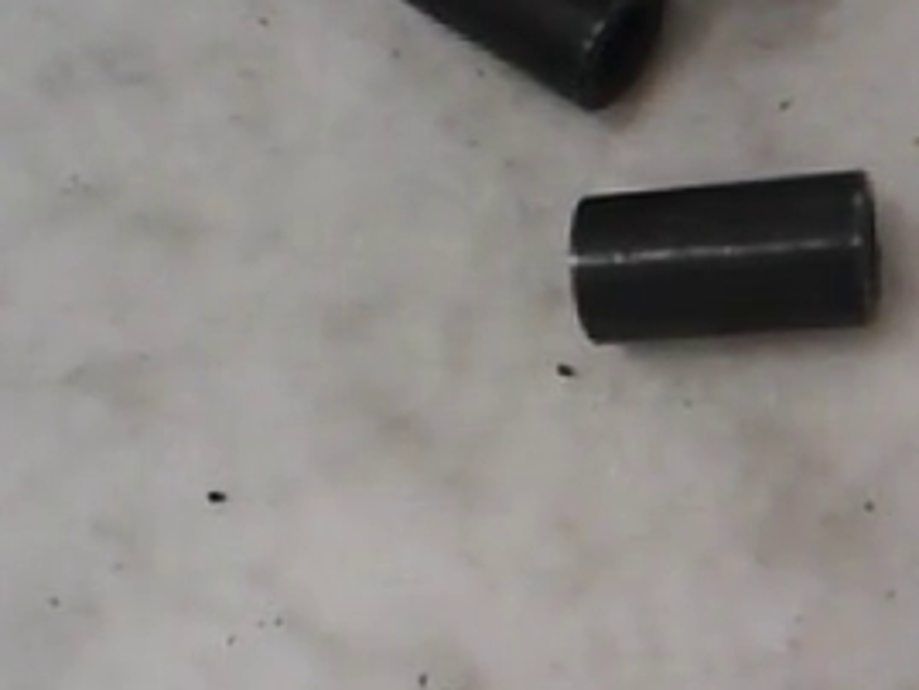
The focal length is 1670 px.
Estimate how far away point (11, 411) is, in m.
0.225
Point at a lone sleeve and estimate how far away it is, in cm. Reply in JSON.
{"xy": [725, 257], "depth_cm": 18.8}
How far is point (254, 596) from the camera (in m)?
0.213
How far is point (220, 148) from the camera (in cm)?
22.2
